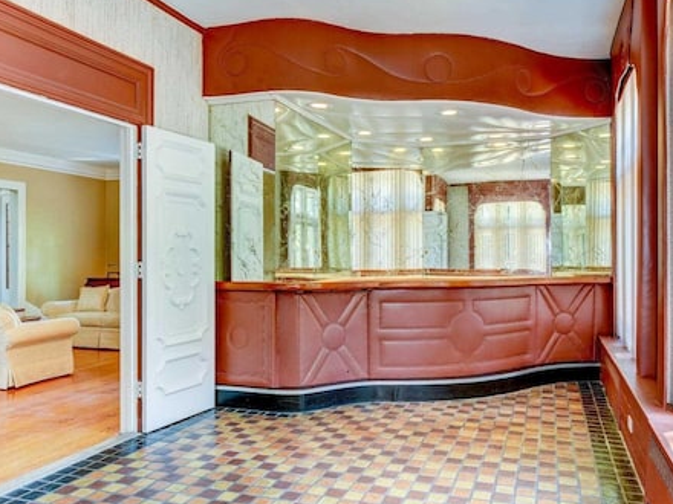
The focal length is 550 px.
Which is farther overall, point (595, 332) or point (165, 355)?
point (595, 332)

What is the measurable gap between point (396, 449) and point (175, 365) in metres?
1.68

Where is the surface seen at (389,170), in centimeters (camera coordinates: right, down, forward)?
(61, -94, 633)

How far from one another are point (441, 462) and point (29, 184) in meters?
7.75

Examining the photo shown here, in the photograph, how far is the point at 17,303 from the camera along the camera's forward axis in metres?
8.37

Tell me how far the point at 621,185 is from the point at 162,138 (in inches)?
142

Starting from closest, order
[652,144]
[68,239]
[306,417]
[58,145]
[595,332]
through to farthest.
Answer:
[652,144] < [306,417] < [595,332] < [58,145] < [68,239]

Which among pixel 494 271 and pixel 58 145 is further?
pixel 58 145

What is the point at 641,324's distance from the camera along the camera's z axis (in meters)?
2.82

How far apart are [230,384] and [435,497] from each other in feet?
7.09

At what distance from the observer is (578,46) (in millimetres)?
4705

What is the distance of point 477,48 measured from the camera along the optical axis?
458cm

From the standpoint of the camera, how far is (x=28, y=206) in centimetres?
843

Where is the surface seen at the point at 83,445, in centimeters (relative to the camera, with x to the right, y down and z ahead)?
(-159, 122, 355)

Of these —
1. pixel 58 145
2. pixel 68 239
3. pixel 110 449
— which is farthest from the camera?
pixel 68 239

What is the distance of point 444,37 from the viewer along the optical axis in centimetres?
449

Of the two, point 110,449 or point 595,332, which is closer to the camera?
point 110,449

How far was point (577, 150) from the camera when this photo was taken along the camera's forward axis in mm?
5631

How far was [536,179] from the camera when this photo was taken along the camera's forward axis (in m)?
6.03

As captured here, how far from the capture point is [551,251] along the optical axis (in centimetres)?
588

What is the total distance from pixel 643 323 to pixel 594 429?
3.85ft

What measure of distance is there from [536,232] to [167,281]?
4.00 m

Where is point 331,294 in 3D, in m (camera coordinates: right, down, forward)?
(-0.04, 0.33, 4.30)
